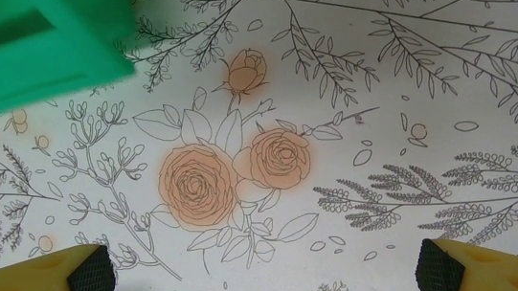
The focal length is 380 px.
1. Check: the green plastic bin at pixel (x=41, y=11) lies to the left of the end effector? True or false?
true
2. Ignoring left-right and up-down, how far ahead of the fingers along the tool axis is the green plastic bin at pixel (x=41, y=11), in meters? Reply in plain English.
Along the tool axis, the green plastic bin at pixel (x=41, y=11) sits beyond the tool tip by 0.051 meters.
